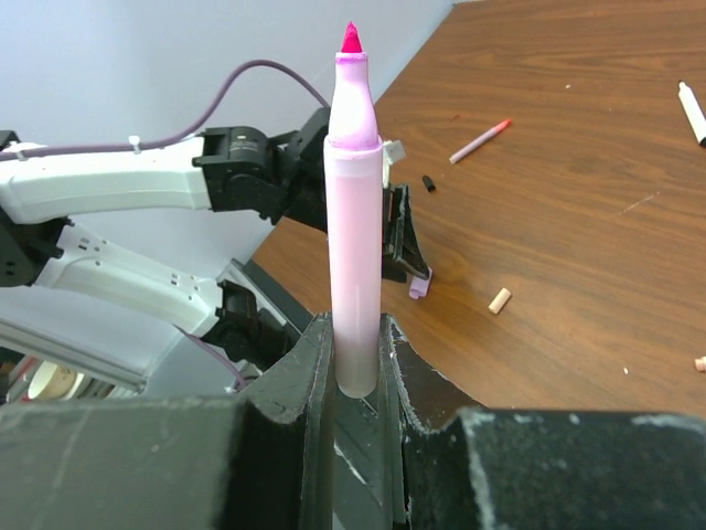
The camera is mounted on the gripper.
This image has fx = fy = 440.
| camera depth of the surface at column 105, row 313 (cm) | 78 |
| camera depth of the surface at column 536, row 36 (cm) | 72 |
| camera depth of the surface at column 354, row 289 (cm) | 12 |
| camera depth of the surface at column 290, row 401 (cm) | 8 |
